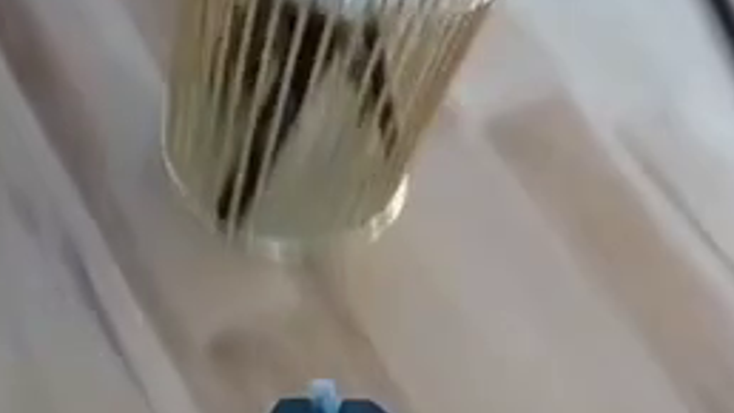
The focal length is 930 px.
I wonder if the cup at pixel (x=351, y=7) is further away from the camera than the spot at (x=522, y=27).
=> no
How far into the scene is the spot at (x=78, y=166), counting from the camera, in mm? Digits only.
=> 275
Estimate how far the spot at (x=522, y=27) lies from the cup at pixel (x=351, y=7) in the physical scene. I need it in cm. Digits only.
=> 17.1
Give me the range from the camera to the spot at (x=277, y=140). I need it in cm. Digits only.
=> 23.9
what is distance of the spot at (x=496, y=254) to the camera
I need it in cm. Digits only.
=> 29.9
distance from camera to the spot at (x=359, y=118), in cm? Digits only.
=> 23.6
